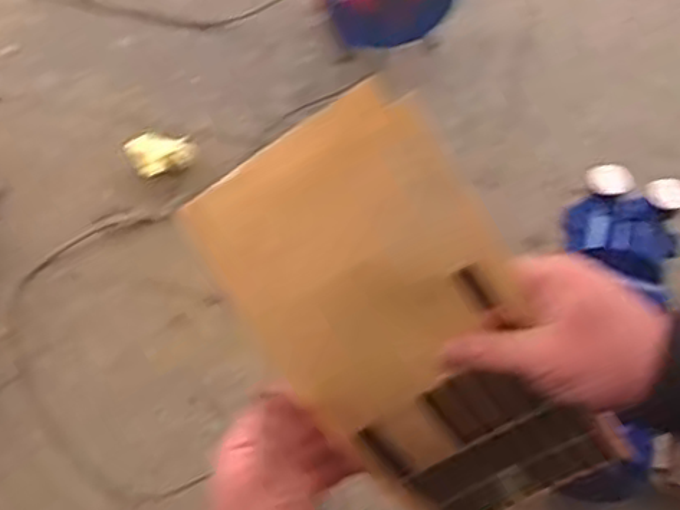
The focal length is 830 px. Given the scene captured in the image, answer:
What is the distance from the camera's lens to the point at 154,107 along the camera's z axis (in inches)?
77.04

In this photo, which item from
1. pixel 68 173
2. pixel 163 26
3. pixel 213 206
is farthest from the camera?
pixel 163 26

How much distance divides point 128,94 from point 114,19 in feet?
0.68

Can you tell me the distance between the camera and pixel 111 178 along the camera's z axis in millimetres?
1873

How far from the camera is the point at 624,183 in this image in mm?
1527

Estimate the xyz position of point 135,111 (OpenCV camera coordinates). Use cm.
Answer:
(-48.6, -34.2, 196.0)

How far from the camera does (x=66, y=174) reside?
6.252ft

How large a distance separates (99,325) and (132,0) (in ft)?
3.01

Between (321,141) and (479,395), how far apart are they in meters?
0.20

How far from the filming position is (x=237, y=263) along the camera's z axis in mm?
488

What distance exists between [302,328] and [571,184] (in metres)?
1.65

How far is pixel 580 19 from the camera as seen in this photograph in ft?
7.15

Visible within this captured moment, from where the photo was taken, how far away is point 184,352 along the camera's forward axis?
1.65 meters

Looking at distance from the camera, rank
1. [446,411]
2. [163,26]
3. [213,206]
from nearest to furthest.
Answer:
[213,206] < [446,411] < [163,26]

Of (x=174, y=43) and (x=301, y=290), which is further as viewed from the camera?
(x=174, y=43)

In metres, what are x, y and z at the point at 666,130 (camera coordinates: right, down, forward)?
(0.784, -0.301, 2.038)

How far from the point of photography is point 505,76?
1.98 m

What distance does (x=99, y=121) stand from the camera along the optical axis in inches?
77.00

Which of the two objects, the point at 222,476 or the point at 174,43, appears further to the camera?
the point at 174,43

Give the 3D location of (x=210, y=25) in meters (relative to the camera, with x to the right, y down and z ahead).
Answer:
(-0.336, -0.596, 2.143)

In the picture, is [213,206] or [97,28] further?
[97,28]

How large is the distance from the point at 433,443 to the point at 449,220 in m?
0.16

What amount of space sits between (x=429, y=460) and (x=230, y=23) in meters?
1.77
